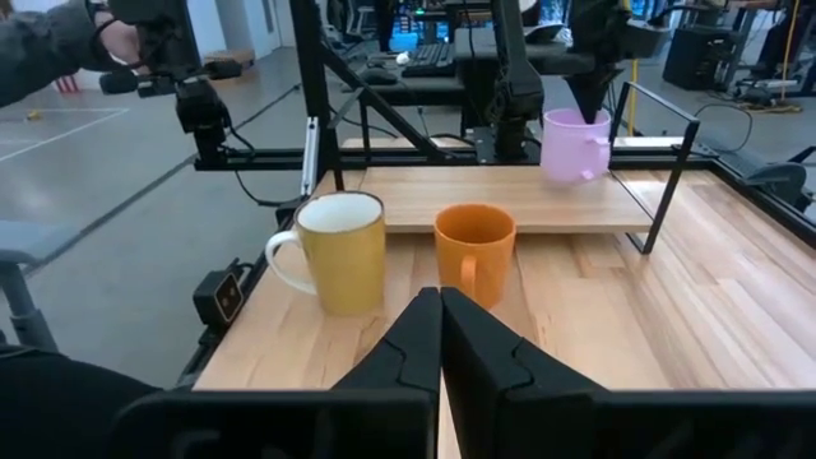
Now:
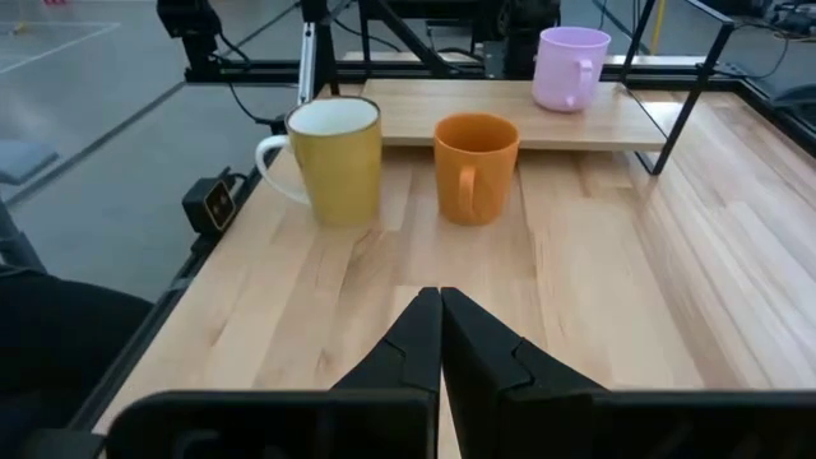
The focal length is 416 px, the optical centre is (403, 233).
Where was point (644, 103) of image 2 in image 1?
[628, 184]
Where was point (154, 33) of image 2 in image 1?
[160, 118]
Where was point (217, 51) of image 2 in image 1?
[225, 142]
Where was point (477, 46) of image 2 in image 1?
[467, 131]
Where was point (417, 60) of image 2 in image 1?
[412, 146]
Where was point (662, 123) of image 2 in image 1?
[647, 203]
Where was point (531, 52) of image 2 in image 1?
[519, 139]
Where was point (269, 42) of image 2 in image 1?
[269, 124]
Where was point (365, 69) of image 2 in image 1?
[365, 156]
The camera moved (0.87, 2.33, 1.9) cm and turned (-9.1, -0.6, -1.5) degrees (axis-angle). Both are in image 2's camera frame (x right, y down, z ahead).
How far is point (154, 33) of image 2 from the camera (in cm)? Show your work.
In image 1: (160, 118)
Lens distortion: small
Without the rotation = (160, 118) rotated by (9.1, 0.6, 1.5) degrees = (155, 37)
Shift in y = 37 − 33 = 4 px, too small to triangulate
Depth by eye ≈ 386.1 cm
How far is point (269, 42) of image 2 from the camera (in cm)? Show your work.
In image 1: (269, 124)
Lens distortion: small
Without the rotation = (269, 124) rotated by (9.1, 0.6, 1.5) degrees = (270, 46)
Shift in y = 46 − 42 = 4 px, too small to triangulate
Depth by eye ≈ 326.1 cm
